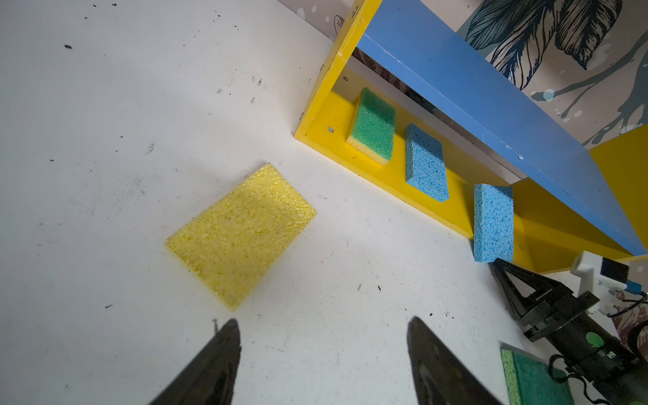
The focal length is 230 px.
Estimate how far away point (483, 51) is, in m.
0.461
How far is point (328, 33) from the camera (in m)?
0.486
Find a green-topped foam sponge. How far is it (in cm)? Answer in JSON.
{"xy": [532, 387], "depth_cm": 29.2}
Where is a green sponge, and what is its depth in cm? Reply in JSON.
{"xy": [370, 138], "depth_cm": 32.4}
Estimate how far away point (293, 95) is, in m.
0.338
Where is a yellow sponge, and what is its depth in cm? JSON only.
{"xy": [230, 243], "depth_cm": 19.9}
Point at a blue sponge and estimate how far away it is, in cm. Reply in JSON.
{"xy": [426, 176], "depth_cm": 35.9}
